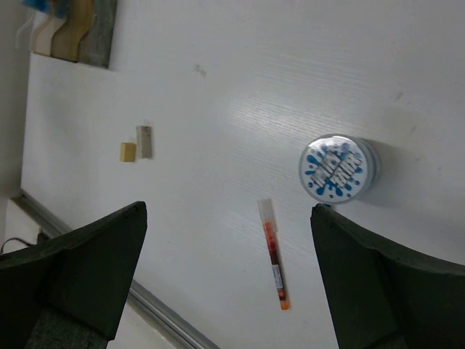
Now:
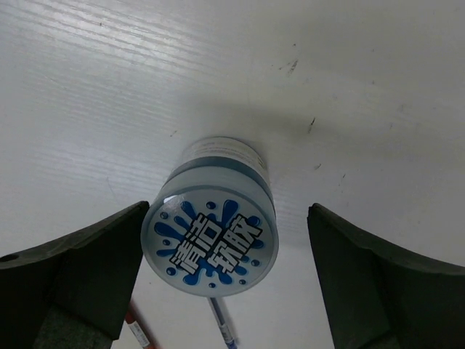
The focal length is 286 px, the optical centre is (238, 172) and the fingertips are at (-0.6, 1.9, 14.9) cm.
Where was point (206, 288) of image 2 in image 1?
[327, 197]
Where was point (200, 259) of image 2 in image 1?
[327, 178]
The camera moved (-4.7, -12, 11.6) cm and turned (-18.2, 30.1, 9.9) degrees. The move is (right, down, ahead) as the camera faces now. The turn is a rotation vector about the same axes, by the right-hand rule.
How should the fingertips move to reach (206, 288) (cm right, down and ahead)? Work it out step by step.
Same point in image 1: (327, 197)
Lens distortion: small
With the camera's turn undone = (327, 197) rotated by (18.2, -30.1, -9.9) degrees = (167, 101)
Shift in y = 101 − 288 = -187 px
Pixels from centre = 101 − 172 = -71 px
Depth = (focal length × move down − pixels from centre × move ahead) / shift = (286 × (-12) − (-71) × 11.6) / (-187) = (-3432 − (-823.6)) / (-187) = -2608.4 / (-187) = 13.9 cm
Right of the camera = (x − centre x) × depth / focal length = (206 − 238) × 13.9 / 286 = -1.6 cm
Down from the camera = (y − centre y) × depth / focal length = (288 − 172) × 13.9 / 286 = 5.6 cm
Offset = (right, down, depth) − fingertips = (-1.6, 5.6, 13.9) − (-0.6, 1.9, 14.9) = (-1.0, 3.7, -1.0) cm
If I closed now, would that point be between the fingertips? maybe
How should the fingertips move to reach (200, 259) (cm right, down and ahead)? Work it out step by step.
Same point in image 1: (327, 178)
Lens distortion: small
With the camera's turn undone = (327, 178) rotated by (18.2, -30.1, -9.9) degrees = (164, 81)
Shift in y = 81 − 259 = -178 px
Pixels from centre = 81 − 172 = -91 px
Depth = (focal length × move down − pixels from centre × move ahead) / shift = (286 × (-12) − (-91) × 11.6) / (-178) = (-3432 − (-1055.6)) / (-178) = -2376.4 / (-178) = 13.4 cm
Right of the camera = (x − centre x) × depth / focal length = (200 − 238) × 13.4 / 286 = -1.8 cm
Down from the camera = (y − centre y) × depth / focal length = (259 − 172) × 13.4 / 286 = 4.1 cm
Offset = (right, down, depth) − fingertips = (-1.8, 4.1, 13.4) − (-0.6, 1.9, 14.9) = (-1.2, 2.2, -1.5) cm
If I closed now, would that point be between the fingertips? maybe
